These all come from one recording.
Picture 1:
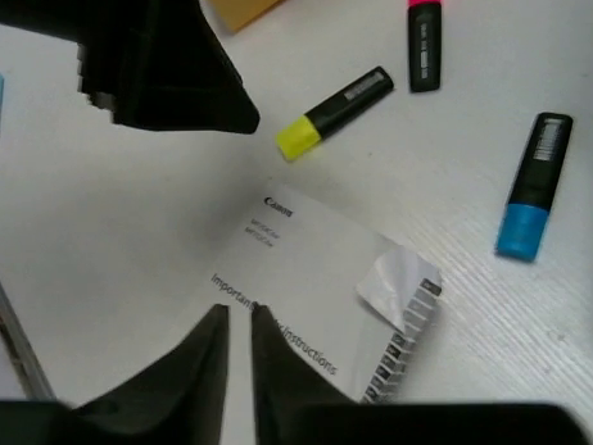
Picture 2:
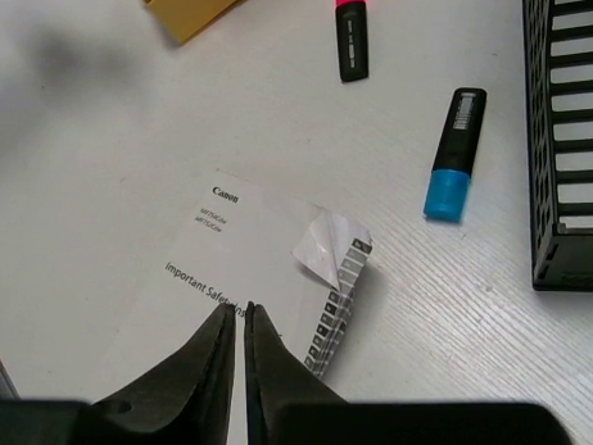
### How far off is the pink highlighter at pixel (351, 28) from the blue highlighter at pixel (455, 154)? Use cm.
Around 15.5 centimeters, point to point.

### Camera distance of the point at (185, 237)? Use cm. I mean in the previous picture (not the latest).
Around 43.8 centimeters.

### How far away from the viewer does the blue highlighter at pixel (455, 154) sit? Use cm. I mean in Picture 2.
37.3 centimeters.

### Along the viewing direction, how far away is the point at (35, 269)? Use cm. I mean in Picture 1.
Maybe 48.3 centimeters.

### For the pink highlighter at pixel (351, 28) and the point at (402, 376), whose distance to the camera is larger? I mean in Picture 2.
The pink highlighter at pixel (351, 28), I'd say.

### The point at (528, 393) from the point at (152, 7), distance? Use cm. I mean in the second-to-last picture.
It comes to 30.6 centimeters.

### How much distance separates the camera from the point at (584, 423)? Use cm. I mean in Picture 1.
I'd estimate 30.3 centimeters.

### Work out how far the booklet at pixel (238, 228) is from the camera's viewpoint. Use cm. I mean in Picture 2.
Close to 41.1 centimeters.

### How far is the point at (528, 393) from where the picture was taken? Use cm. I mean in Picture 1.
I'd estimate 31.7 centimeters.

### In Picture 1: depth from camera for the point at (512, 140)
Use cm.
Maybe 37.9 centimeters.

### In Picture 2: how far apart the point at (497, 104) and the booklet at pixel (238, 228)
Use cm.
About 22.0 centimeters, straight-line.

